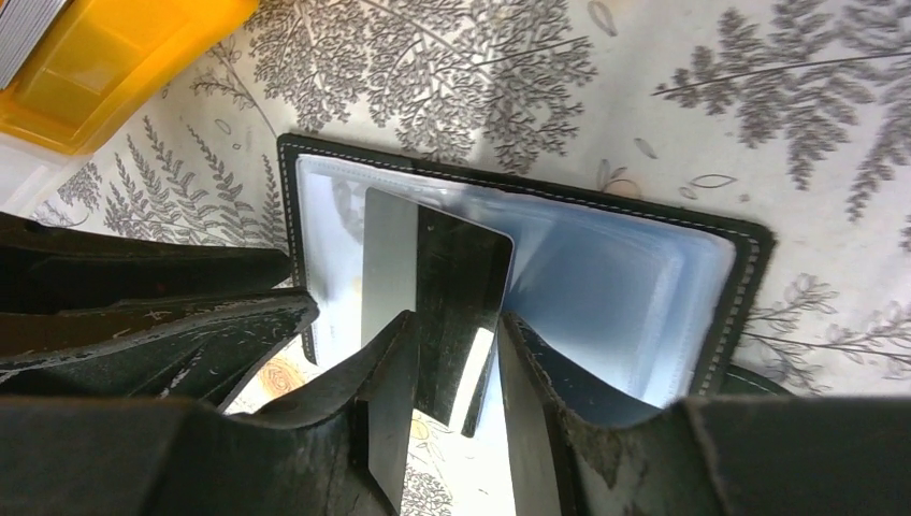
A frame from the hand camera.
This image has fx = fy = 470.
Fingertips to the yellow bin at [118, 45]: how far? Answer: Approx. 13.0 cm
Sideways move to line up with the card holder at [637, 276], please. Answer: Right: 5.0 cm
